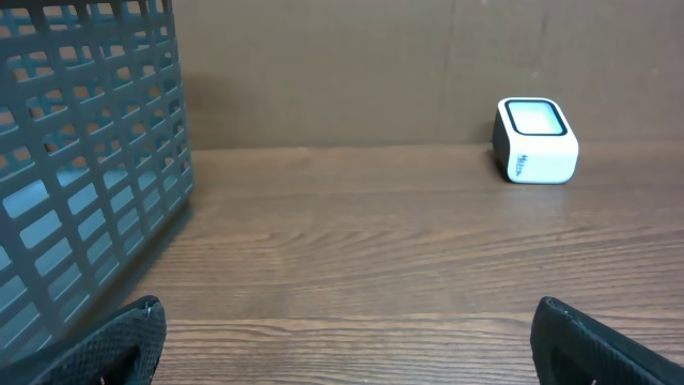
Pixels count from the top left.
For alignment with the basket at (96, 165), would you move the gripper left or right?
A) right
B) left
B) left
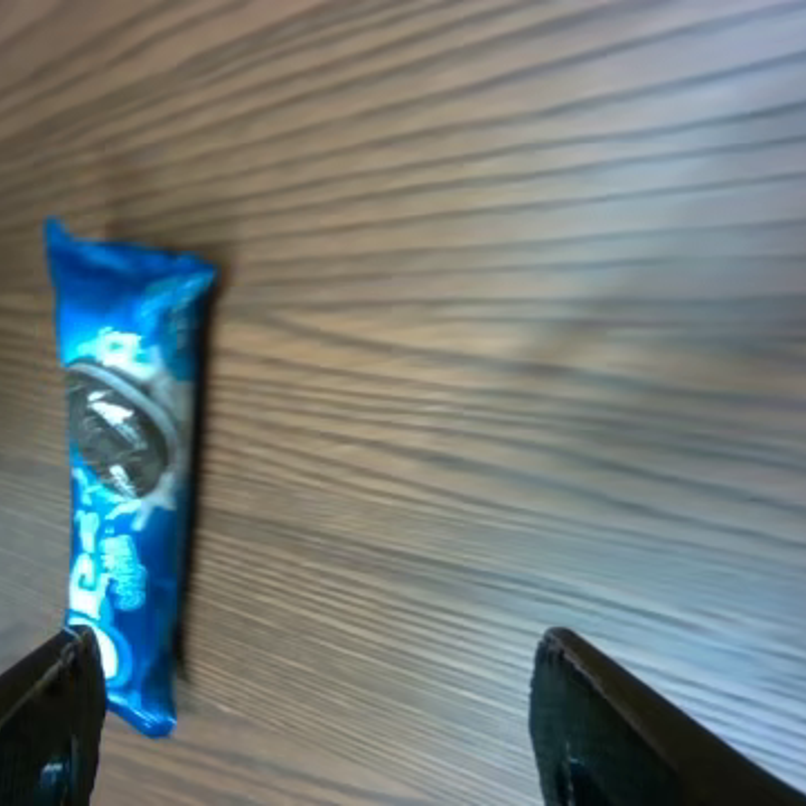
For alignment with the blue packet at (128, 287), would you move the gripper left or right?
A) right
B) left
B) left
